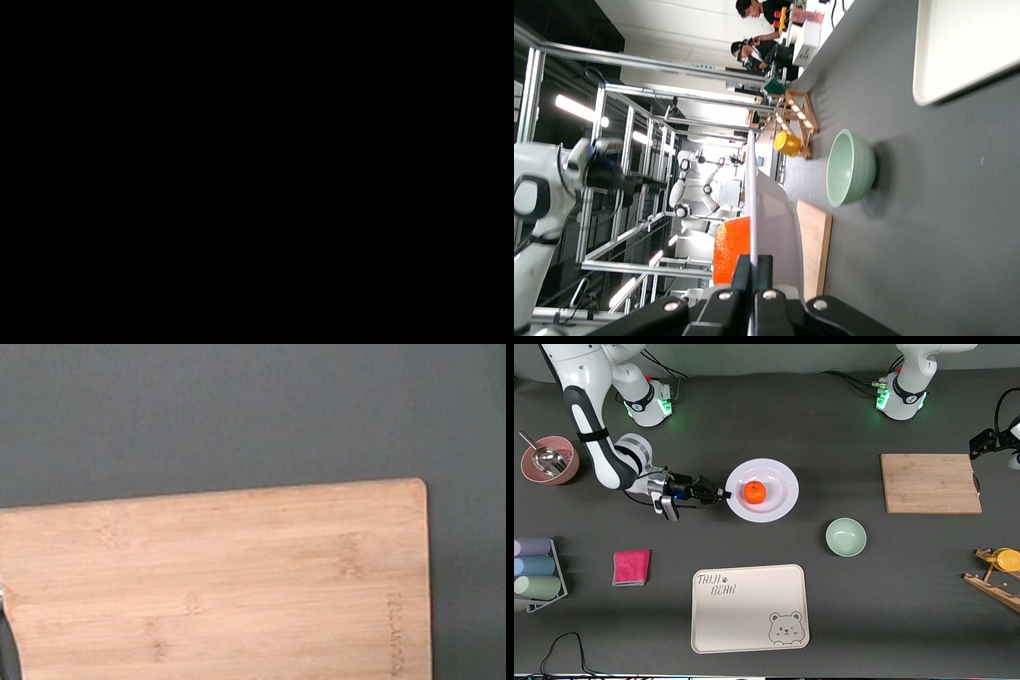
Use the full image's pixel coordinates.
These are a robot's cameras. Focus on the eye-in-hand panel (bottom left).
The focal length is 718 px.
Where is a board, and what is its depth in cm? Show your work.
Position in the image: (220, 631)
Endpoints: (19, 654), (431, 623)
Size in pixels = sqrt((431 - 19)^2 + (654 - 623)^2) = 413 px
Actual size: about 32.5 cm
Distance from the camera = focal length * actual size / size in pixels = 718 * 32.5 / 413 = 56.5 cm
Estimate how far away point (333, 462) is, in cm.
53.4
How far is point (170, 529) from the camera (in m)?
0.538
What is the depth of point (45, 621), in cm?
56.2
